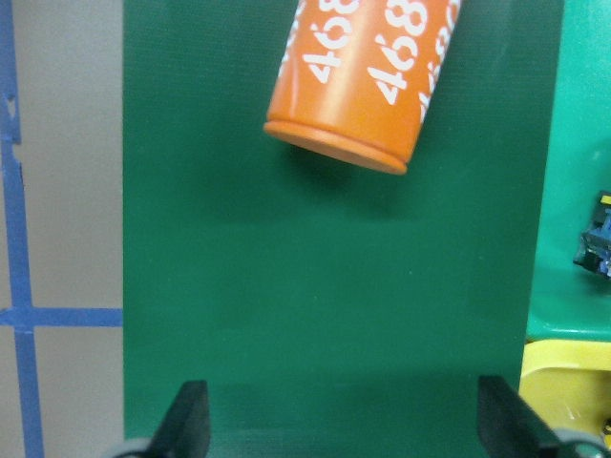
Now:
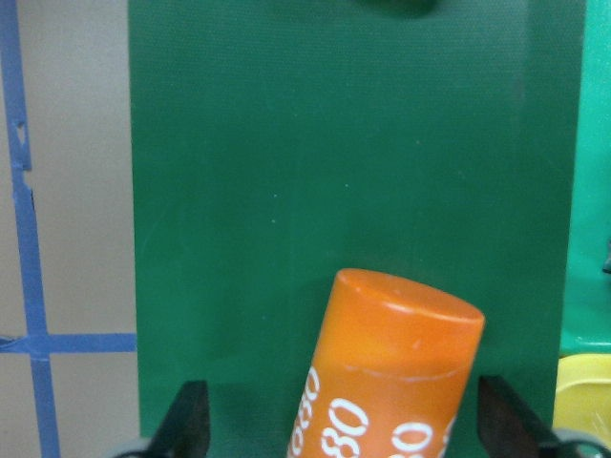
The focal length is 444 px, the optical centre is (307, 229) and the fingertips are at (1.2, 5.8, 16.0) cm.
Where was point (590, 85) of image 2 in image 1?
[567, 80]
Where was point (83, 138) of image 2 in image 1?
[74, 114]
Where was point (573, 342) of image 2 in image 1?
[541, 328]
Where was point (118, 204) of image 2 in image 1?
[107, 181]
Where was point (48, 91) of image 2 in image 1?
[40, 66]
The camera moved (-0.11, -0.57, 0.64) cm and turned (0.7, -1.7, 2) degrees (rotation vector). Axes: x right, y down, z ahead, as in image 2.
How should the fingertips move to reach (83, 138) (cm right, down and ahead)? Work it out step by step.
In image 1: (74, 114)
Lens distortion: small
Without the rotation = (74, 114) rotated by (-0.7, 1.7, -2) degrees = (88, 129)
Parallax in y = 129 - 138 = -9 px, too small to triangulate
Depth ≈ 21.4 cm
Right of the camera = (x - centre x) * depth / focal length = (83 - 307) * 21.4 / 444 = -10.8 cm
Down from the camera = (y - centre y) * depth / focal length = (138 - 229) * 21.4 / 444 = -4.4 cm
Offset = (right, down, depth) - fingertips = (-10.8, -4.4, 21.4) - (1.2, 5.8, 16.0) = (-12.0, -10.2, 5.4) cm
Between the fingers? no
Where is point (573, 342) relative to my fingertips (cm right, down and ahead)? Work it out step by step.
In image 1: (541, 328)
Lens distortion: small
Without the rotation = (541, 328) rotated by (-0.7, 1.7, -2) degrees = (562, 327)
Parallax in y = 327 - 342 = -15 px
Pixels from centre = 327 - 229 = 98 px
Depth = (focal length * move down - pixels from centre * move ahead) / parallax = (444 * (-0.57) - 98 * 0.64) / (-15) = (-253.08 - 62.72) / (-15) = -315.8 / (-15) = 21.1 cm
Right of the camera = (x - centre x) * depth / focal length = (573 - 307) * 21.1 / 444 = 12.6 cm
Down from the camera = (y - centre y) * depth / focal length = (342 - 229) * 21.1 / 444 = 5.4 cm
Offset = (right, down, depth) - fingertips = (12.6, 5.4, 21.1) - (1.2, 5.8, 16.0) = (11.4, -0.4, 5.1) cm
Between the fingers? no
